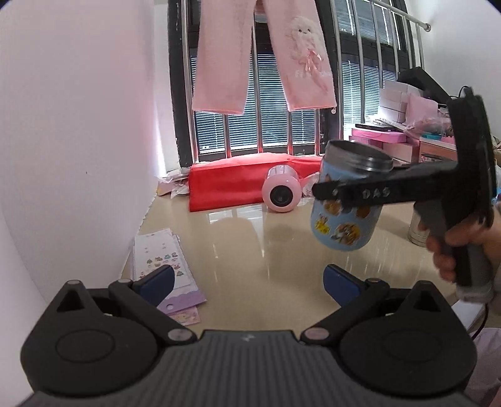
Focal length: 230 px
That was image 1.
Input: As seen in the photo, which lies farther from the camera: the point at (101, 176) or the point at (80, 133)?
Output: The point at (101, 176).
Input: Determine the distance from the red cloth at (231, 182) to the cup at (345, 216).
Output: About 45.5 centimeters.
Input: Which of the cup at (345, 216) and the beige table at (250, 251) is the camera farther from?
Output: The beige table.
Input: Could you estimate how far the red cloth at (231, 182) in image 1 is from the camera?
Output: About 64.5 centimeters.
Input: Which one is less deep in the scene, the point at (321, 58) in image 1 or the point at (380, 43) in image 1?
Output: The point at (321, 58) in image 1.
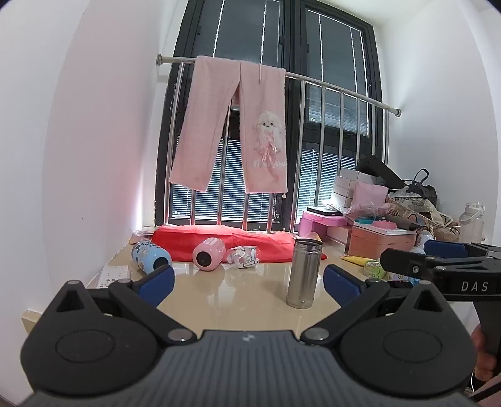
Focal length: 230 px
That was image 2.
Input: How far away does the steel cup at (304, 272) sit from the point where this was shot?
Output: About 48.2 centimeters.
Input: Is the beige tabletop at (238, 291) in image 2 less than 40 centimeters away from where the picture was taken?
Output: Nope.
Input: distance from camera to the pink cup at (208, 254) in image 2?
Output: About 64.8 centimeters.
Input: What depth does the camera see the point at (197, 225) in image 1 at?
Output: About 46.7 centimeters.
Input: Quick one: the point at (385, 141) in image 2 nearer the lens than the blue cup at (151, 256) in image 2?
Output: Nope.
